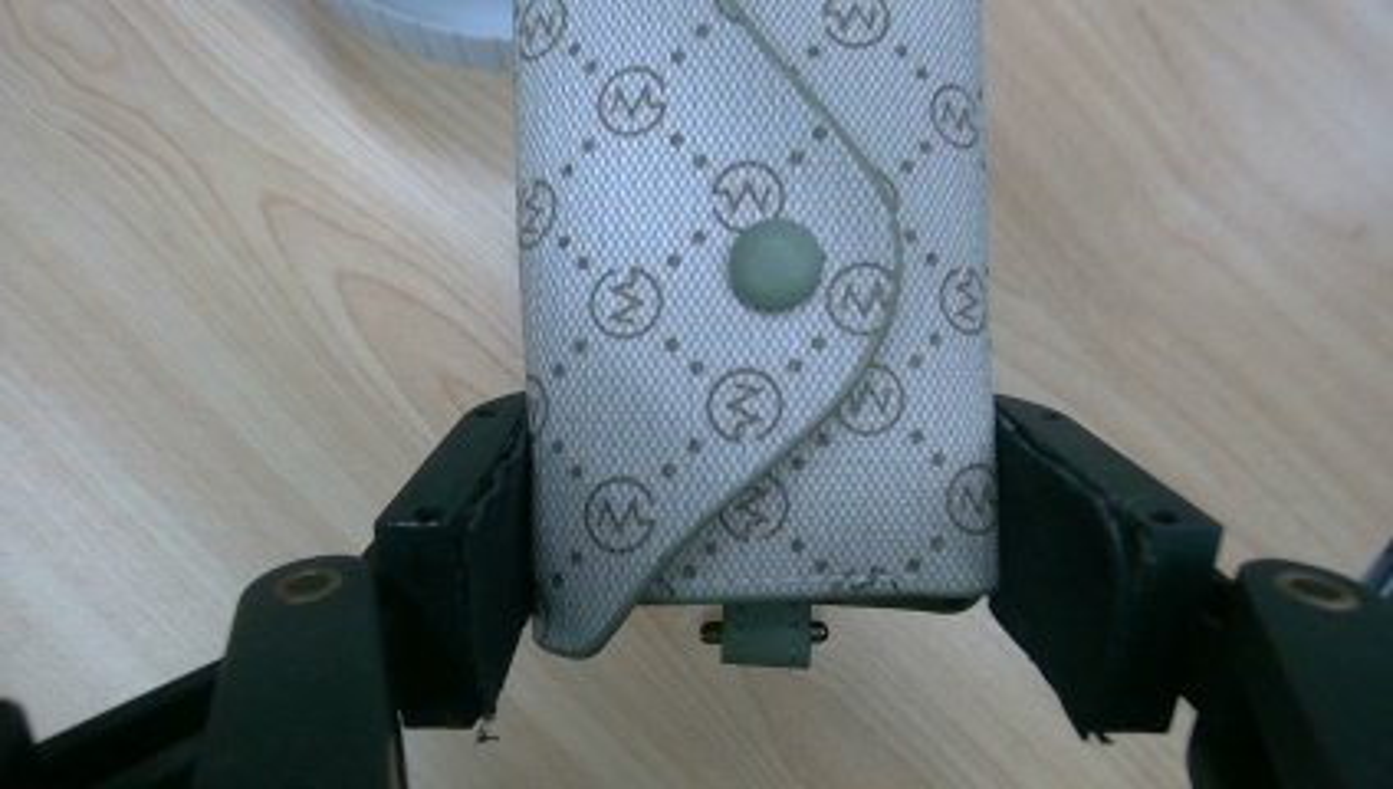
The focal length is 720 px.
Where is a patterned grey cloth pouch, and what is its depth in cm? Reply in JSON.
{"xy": [750, 172], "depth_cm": 8.0}
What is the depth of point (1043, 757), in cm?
19.1
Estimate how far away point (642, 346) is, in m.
0.081
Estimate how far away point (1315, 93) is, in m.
0.219
